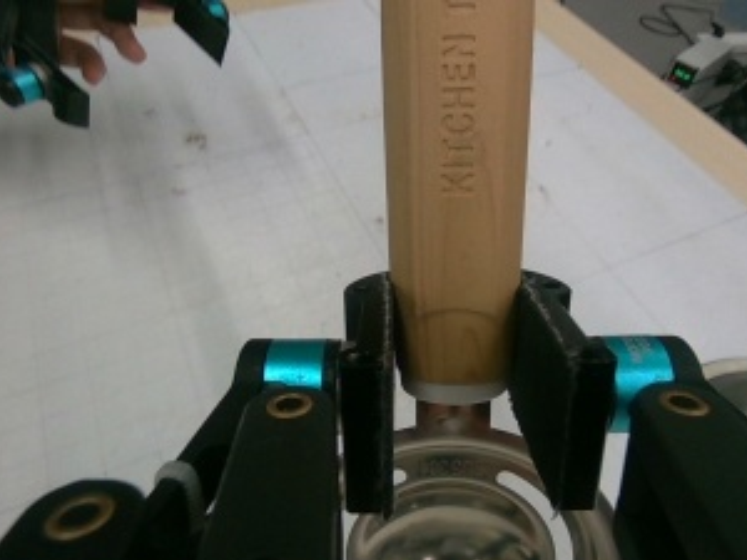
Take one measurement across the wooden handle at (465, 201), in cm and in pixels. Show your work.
Actual size ≈ 2.3 cm
Opposite edges: (389, 201), (524, 201)
Size in pixels = 524 - 389 = 135 px
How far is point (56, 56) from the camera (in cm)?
25.4
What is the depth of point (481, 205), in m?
0.088
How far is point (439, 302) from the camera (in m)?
0.094
